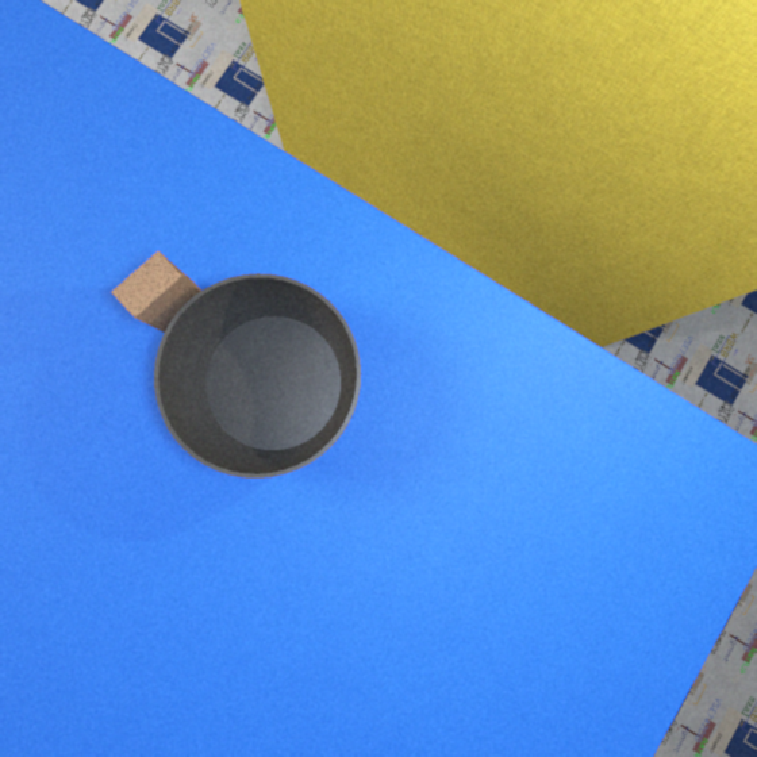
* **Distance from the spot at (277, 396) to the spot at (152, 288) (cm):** 15.1
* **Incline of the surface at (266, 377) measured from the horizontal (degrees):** 0
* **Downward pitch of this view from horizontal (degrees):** 84
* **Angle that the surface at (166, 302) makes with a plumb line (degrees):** 0
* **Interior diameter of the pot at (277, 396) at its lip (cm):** 16.4
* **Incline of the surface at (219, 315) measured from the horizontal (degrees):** 73
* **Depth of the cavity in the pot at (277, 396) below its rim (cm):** 7.6
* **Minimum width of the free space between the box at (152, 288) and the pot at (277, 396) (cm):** 1.3
